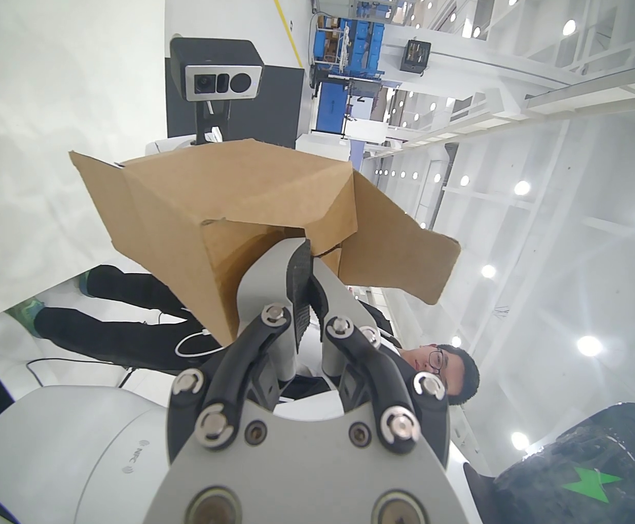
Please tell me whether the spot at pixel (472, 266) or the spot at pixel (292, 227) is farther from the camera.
spot at pixel (472, 266)
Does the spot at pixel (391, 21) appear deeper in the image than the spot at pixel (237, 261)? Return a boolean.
True
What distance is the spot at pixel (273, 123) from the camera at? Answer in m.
1.03
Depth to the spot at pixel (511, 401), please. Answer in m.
3.32
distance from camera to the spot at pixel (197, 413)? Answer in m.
0.06
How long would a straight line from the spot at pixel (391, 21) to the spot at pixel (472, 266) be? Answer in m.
5.38
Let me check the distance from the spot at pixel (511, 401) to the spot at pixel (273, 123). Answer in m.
4.47
